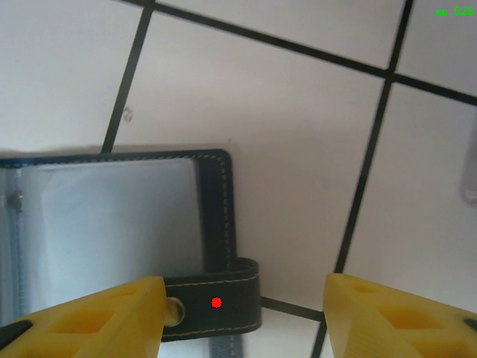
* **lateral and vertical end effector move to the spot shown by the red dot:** left: 1 centimetre, down: 1 centimetre
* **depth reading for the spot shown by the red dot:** 10 centimetres
